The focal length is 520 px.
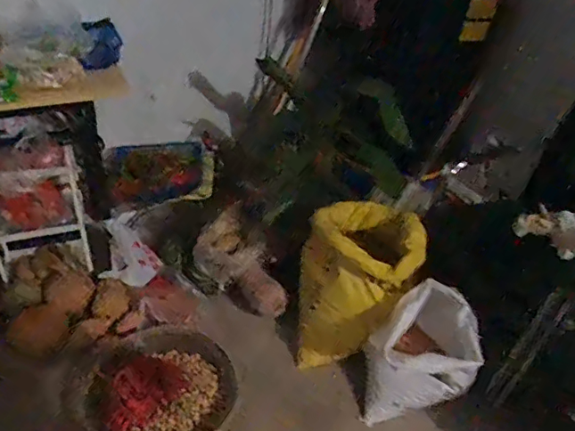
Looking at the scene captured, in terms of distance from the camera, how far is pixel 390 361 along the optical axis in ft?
4.671

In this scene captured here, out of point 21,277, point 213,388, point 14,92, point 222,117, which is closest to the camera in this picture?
point 14,92

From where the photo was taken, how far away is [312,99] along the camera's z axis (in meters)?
1.602

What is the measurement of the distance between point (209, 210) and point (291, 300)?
42.4cm

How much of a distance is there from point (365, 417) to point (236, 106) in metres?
1.111

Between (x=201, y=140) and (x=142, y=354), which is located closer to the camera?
(x=142, y=354)

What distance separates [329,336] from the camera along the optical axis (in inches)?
61.01

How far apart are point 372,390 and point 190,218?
0.807 m

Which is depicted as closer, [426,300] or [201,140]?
[426,300]

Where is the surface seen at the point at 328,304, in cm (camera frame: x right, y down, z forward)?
(12.1, 26.3, 151.3)

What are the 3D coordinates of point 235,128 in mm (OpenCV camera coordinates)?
(-191, -322, 1917)

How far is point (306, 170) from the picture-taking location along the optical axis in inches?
66.26

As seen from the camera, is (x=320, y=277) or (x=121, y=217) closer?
(x=320, y=277)

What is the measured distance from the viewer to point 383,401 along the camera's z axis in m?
1.460

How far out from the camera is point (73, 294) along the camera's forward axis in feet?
5.549

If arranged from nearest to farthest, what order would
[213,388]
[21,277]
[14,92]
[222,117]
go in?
[14,92], [213,388], [21,277], [222,117]

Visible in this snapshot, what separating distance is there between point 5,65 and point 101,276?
2.285ft

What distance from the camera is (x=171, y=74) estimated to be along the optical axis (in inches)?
69.35

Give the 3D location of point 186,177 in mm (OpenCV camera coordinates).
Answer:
(-365, -137, 1882)

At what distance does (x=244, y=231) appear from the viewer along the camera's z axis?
172.3 cm

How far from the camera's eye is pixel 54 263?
5.550ft

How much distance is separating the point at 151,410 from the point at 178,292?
0.410 m

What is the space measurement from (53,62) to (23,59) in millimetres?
68
